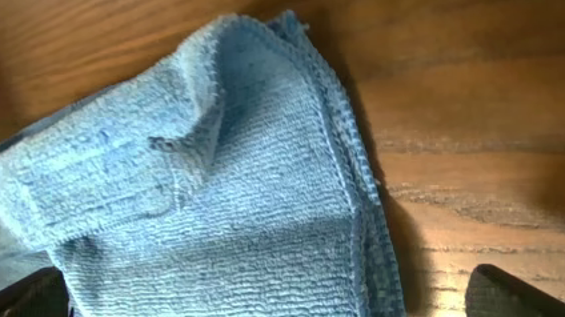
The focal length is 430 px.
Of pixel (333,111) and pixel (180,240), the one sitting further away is pixel (180,240).
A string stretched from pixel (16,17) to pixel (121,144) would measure 15.1cm.
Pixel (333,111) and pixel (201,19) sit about 7.0cm from each other.
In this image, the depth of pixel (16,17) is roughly 24.7cm.
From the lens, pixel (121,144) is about 16.3cm away.
